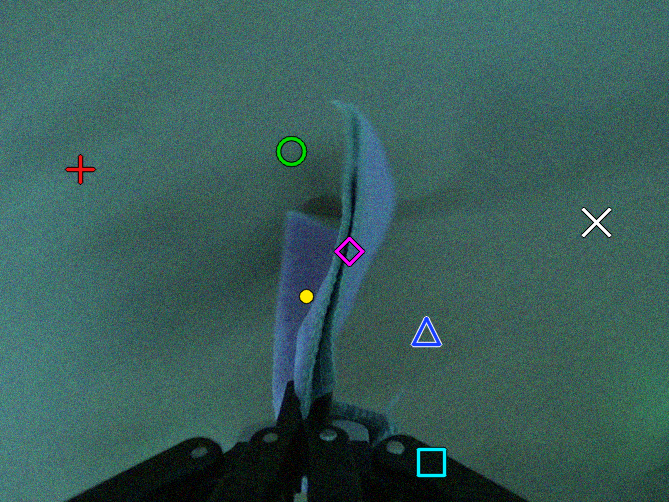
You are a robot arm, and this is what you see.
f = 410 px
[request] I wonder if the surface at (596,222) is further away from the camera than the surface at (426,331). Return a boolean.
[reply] False
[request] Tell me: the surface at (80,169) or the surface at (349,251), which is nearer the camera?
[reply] Of the surface at (80,169) and the surface at (349,251), the shallower in depth is the surface at (349,251).
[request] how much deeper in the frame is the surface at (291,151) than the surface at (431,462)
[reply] The difference in camera distance, the surface at (291,151) minus the surface at (431,462), is 27.7 centimeters.
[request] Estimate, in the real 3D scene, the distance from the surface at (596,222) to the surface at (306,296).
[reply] Going straight from the surface at (596,222) to the surface at (306,296) covers 29.1 centimeters.
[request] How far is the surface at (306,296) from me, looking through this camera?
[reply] Looking through the camera, the surface at (306,296) is about 26.7 centimeters away.
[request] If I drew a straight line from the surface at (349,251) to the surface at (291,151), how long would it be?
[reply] The surface at (291,151) lies at a distance from the surface at (349,251) of about 24.1 centimeters.
